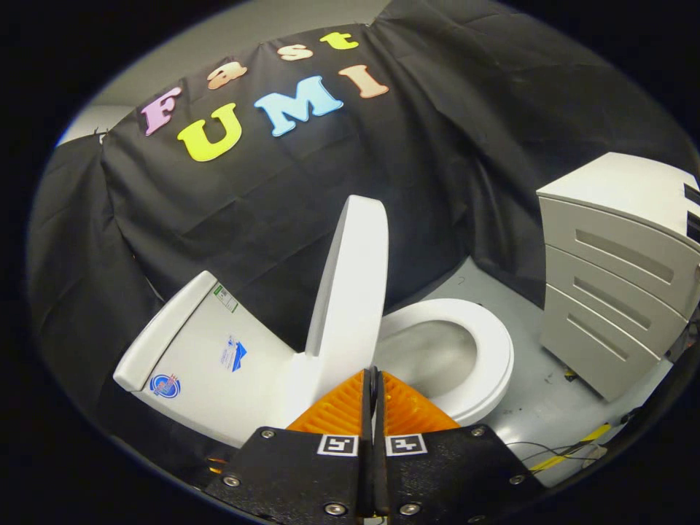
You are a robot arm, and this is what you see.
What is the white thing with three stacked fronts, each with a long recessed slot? It is a white cabinet with drawers.
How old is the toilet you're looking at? I can't tell the toilet's age just from what I see.
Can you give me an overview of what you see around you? I see a white toilet with its lid raised, and a set of white drawers to the right on a grey floor. Black cloth hangs behind them with colourful letters on it. My gripper's black and orange fingers are at the bottom of the view.
Depth to the tank at pixel x=210, y=351, please. From the viewpoint of this photo, the tank at pixel x=210, y=351 is 34.9cm away.
Pick the farther one: the spot at pixel x=545, y=318 or the spot at pixel x=516, y=278. In this photo, of the spot at pixel x=545, y=318 and the spot at pixel x=516, y=278, the more distant one is the spot at pixel x=516, y=278.
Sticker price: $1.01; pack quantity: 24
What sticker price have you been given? The sticker price is $1.01.
